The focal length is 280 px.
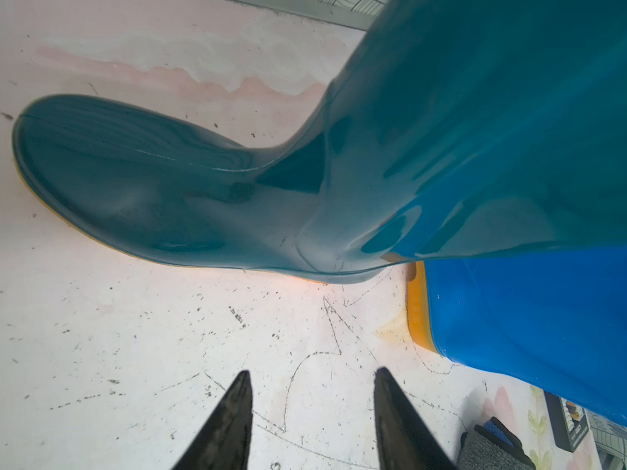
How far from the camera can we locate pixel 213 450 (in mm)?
65

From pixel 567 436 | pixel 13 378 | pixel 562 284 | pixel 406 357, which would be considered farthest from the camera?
pixel 567 436

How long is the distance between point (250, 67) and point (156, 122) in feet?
0.316

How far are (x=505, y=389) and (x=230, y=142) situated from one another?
0.436 metres

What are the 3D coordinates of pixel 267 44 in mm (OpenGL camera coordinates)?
(-43, 164, -252)

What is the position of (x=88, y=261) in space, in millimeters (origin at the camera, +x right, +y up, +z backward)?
(-139, -15, -172)

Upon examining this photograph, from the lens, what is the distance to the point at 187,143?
7.91 inches

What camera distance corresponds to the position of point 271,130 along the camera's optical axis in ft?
0.802

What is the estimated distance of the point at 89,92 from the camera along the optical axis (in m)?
0.182

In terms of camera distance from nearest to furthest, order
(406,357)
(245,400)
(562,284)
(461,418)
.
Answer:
(245,400)
(562,284)
(406,357)
(461,418)

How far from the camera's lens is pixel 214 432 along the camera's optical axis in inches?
2.75

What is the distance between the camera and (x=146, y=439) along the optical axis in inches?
6.93

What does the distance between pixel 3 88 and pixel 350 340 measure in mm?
294

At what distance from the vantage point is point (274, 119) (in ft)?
0.810

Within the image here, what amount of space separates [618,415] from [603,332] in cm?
4.6

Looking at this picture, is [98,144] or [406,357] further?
[406,357]

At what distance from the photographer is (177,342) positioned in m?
0.191

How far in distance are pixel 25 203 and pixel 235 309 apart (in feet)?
0.453

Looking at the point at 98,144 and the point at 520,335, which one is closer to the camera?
the point at 98,144

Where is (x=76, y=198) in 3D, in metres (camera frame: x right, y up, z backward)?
(-0.139, 0.020, -0.163)

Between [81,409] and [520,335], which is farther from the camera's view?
[520,335]

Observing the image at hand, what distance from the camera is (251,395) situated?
0.092 m

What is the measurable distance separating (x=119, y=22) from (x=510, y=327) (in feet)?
1.193
